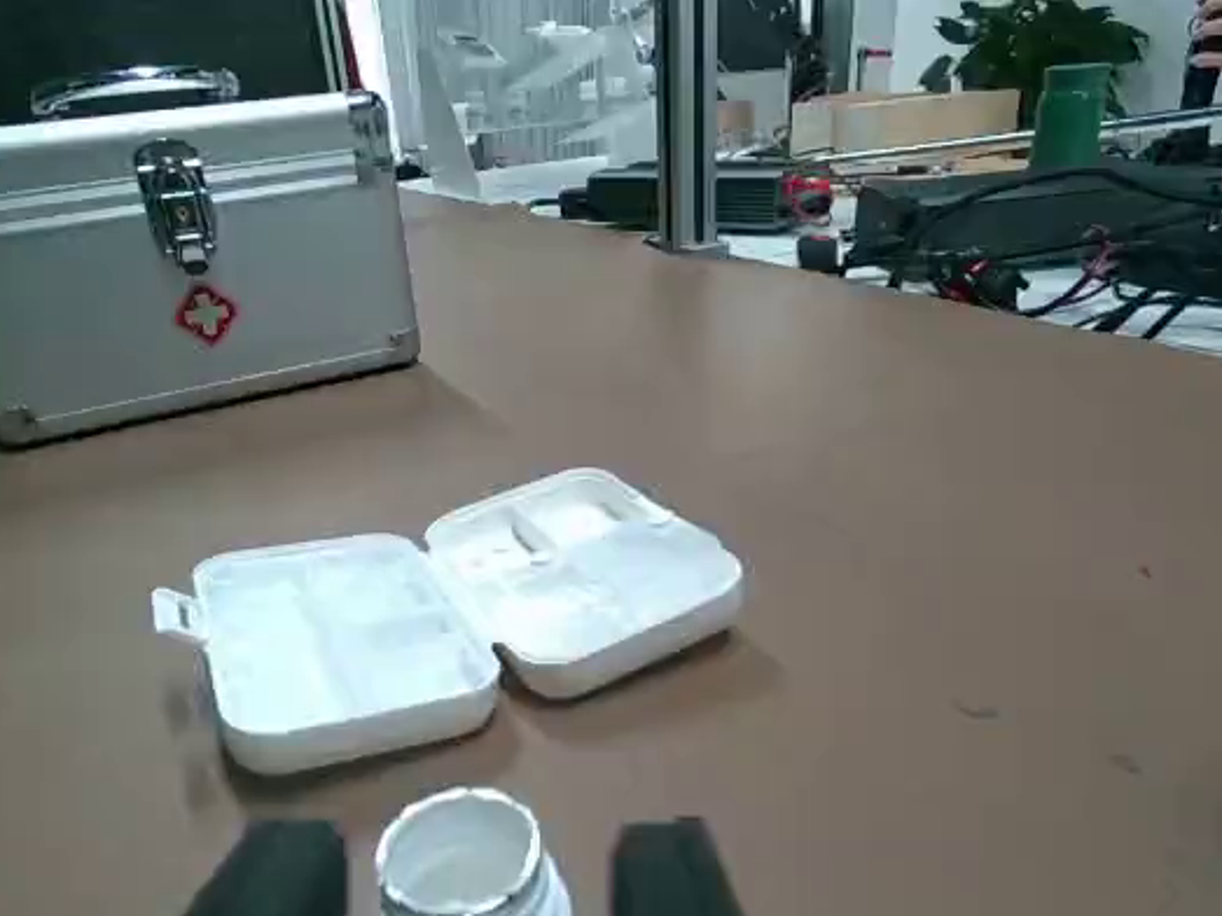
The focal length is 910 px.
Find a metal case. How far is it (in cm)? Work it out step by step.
Location: (148, 265)
Opposite edges: (134, 115), (177, 409)
Span in the image = sqrt((177 - 134)^2 + (409 - 115)^2) = 297 px
Physical span ≈ 15.3 cm
Depth = focal length * physical span / span in the image = 910 * 15.3 / 297 = 46.9 cm
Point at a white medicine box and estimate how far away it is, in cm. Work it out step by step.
Location: (351, 646)
Opposite edges: (208, 676), (726, 553)
Span in the image = sqrt((726 - 208)^2 + (676 - 553)^2) = 532 px
Physical span ≈ 15.4 cm
Depth = focal length * physical span / span in the image = 910 * 15.4 / 532 = 26.3 cm
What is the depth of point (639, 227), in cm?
100.4
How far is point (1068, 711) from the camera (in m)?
0.236
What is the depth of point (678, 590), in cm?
26.7
